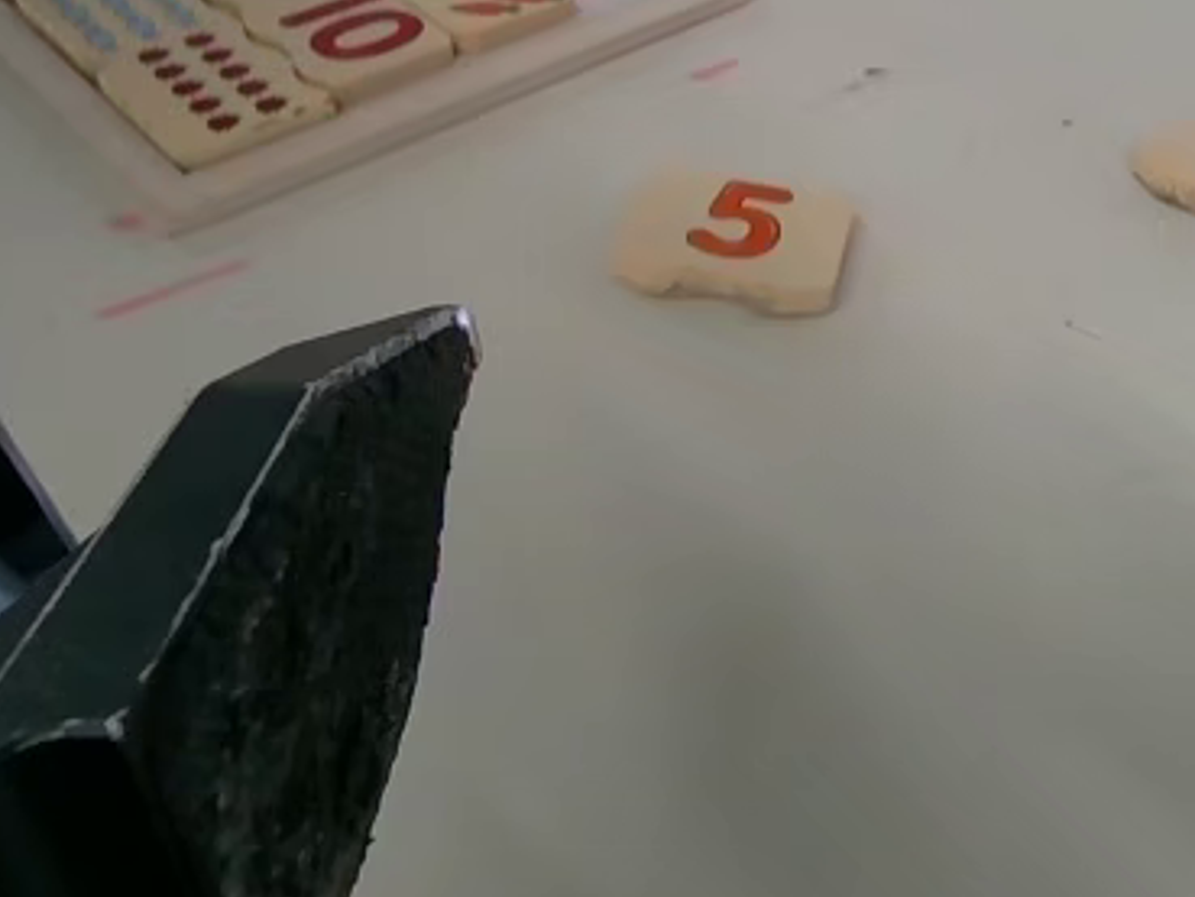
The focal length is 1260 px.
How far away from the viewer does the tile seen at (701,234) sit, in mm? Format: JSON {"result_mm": 207}
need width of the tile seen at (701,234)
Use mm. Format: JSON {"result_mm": 37}
